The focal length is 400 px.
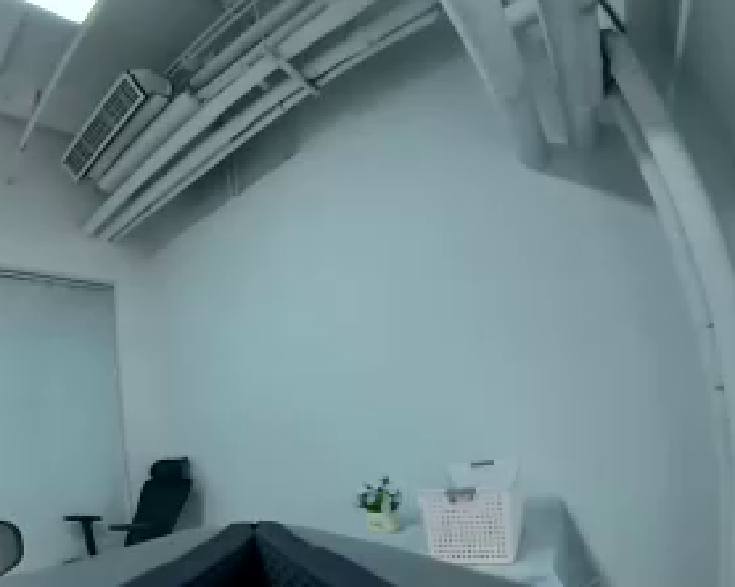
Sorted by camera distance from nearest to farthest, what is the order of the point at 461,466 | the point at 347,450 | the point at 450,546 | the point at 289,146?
the point at 450,546, the point at 461,466, the point at 347,450, the point at 289,146

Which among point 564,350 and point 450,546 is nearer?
point 450,546

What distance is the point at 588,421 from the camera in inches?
54.76

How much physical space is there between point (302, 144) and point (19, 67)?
1.907 meters

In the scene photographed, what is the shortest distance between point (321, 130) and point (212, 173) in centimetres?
91.6

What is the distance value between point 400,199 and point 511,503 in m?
1.335

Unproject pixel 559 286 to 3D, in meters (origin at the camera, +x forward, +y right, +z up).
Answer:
(1.512, 0.721, 0.029)

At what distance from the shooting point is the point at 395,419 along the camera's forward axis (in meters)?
1.737

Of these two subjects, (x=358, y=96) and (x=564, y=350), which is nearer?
(x=564, y=350)

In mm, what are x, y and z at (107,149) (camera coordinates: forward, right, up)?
(1986, -1506, 908)

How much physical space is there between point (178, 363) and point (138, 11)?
2250 millimetres

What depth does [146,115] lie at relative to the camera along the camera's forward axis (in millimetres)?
1866

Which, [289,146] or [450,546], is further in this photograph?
[289,146]

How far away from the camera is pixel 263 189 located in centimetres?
231.0

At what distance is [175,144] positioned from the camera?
6.494 feet

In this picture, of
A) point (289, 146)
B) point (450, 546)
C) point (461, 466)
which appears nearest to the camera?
point (450, 546)

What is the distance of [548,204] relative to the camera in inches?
61.64

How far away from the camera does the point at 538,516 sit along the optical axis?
1316mm

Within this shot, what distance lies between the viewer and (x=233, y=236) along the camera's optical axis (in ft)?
7.826

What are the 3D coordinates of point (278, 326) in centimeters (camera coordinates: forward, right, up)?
(211.5, -47.1, -17.8)

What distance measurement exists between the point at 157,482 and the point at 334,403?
1.483 meters

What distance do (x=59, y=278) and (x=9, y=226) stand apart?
51.7 cm

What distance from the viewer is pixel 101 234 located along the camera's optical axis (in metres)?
2.522
